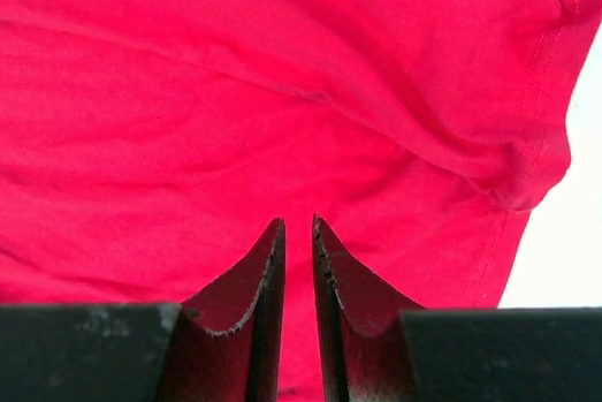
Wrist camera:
What is the current distance between the fingertips and the red fabric at pixel (173, 63)? Answer in centimetres. Just the number. -> 14.6
